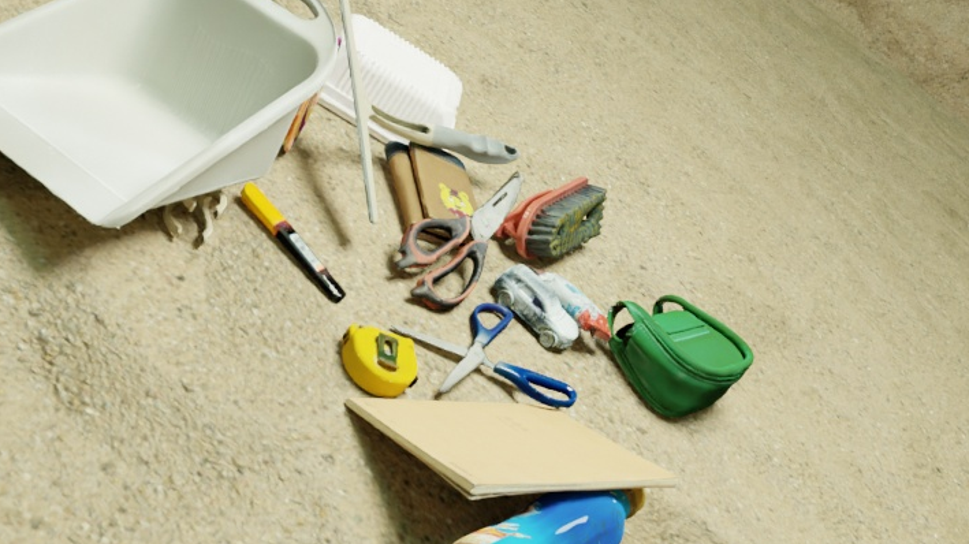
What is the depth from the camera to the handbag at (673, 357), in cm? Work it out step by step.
Edge pixels: (619, 302), (717, 400)
Physical span across the line of sight: about 13.2 cm
Apparent span = sqrt((717 - 619)^2 + (400 - 302)^2) = 139 px
Focal length: about 1250 px
Distance = focal length * physical span / apparent span = 1250 * 13.2 / 139 = 118.7 cm
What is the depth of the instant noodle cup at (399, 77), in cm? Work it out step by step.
Edge pixels: (334, 60), (457, 111)
Physical span across the line of sight: about 13.3 cm
Apparent span = sqrt((457 - 334)^2 + (111 - 60)^2) = 133 px
Distance = focal length * physical span / apparent span = 1250 * 13.3 / 133 = 125.0 cm
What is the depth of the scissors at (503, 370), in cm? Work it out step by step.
Edge pixels: (394, 329), (575, 401)
Physical span across the line of sight: about 16.2 cm
Apparent span = sqrt((575 - 394)^2 + (401 - 329)^2) = 195 px
Distance = focal length * physical span / apparent span = 1250 * 16.2 / 195 = 103.8 cm
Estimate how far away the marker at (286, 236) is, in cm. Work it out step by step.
Edge pixels: (242, 188), (342, 299)
Physical span across the line of sight: about 11.9 cm
Apparent span = sqrt((342 - 242)^2 + (299 - 188)^2) = 149 px
Distance = focal length * physical span / apparent span = 1250 * 11.9 / 149 = 99.8 cm
